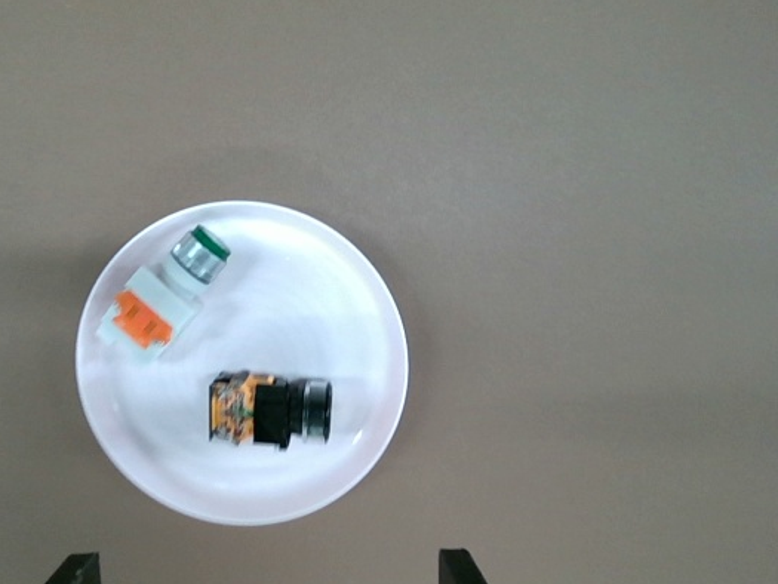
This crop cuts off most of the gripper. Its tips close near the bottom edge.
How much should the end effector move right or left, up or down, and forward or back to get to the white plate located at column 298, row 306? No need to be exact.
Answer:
8 mm right, 67 mm up, 169 mm forward
